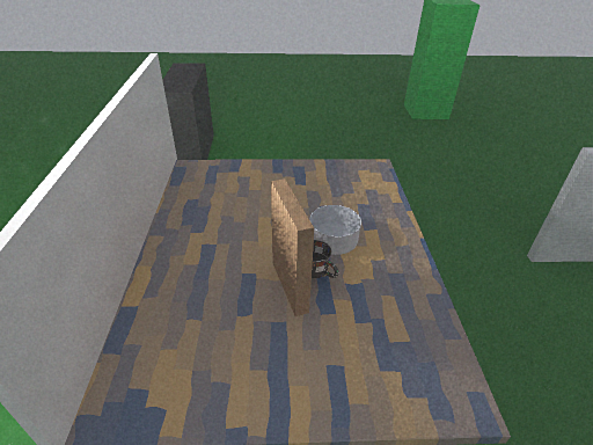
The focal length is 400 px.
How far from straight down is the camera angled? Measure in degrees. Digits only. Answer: 52
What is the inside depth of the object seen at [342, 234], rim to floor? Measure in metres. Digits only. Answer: 0.06
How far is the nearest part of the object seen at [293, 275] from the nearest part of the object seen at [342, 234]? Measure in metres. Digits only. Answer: 0.09
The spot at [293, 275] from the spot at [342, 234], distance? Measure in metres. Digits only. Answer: 0.32
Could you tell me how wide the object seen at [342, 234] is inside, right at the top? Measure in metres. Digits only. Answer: 0.13
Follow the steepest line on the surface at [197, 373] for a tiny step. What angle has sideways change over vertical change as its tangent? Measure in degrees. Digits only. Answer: 90
